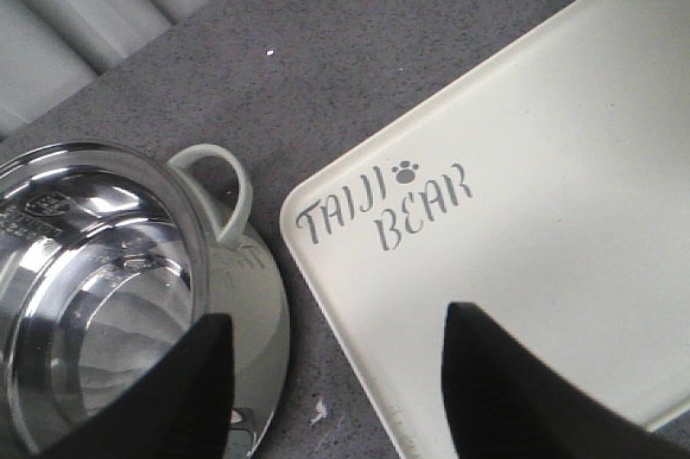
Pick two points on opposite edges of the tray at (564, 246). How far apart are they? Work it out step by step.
Physical span ≈ 27.1 cm
Edge pixels: (461, 77), (669, 419)
Apparent span = sqrt((669 - 461)^2 + (419 - 77)^2) = 400 px
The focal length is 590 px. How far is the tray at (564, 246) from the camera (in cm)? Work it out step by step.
Depth = focal length * physical span / apparent span = 590 * 27.1 / 400 = 40.0 cm
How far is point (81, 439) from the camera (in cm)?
7.3
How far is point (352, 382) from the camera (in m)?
0.411
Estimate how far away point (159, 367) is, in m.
0.092
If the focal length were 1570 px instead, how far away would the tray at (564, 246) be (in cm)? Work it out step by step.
Depth = focal length * physical span / apparent span = 1570 * 27.1 / 400 = 106.4 cm
